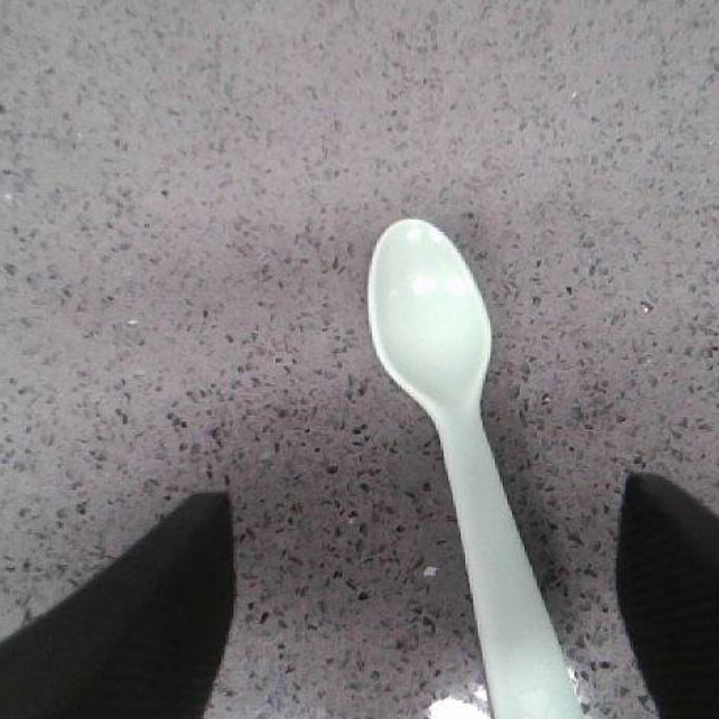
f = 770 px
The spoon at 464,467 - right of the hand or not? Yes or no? Yes
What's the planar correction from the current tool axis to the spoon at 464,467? Move the gripper 1.4 centimetres to the right and 4.2 centimetres down.
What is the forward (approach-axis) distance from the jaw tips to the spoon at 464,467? Something like 9.0 centimetres.
